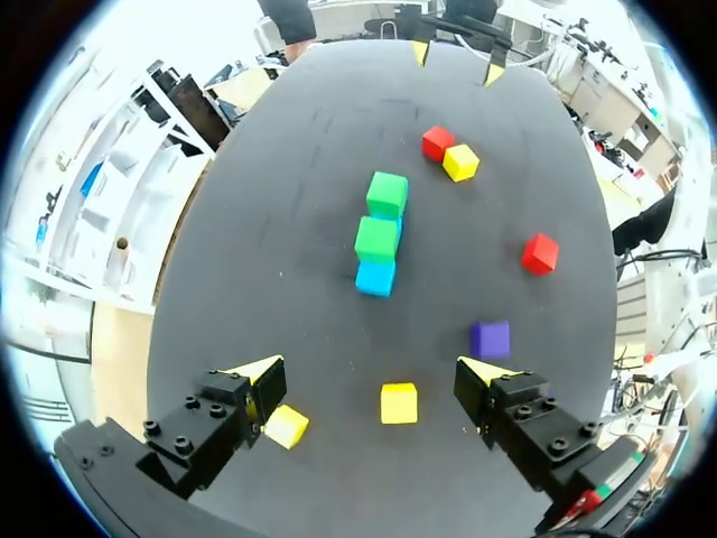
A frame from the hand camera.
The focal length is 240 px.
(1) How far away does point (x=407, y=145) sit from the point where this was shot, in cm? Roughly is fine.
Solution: 28 centimetres
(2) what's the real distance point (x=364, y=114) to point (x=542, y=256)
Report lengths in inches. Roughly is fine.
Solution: 12 inches
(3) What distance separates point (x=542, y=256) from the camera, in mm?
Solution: 194 millimetres
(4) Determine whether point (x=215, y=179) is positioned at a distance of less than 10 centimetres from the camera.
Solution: No
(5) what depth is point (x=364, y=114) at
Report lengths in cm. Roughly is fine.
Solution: 31 centimetres
